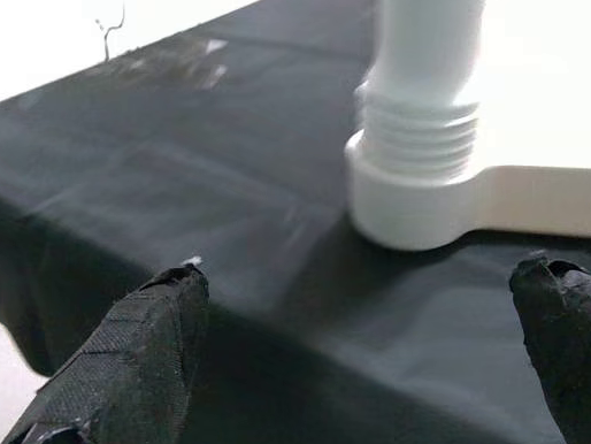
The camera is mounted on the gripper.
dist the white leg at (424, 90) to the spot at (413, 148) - 23 mm
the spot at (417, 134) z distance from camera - 178 mm
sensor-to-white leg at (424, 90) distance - 172 mm
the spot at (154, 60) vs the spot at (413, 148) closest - The spot at (413, 148)
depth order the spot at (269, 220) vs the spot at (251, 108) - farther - The spot at (251, 108)
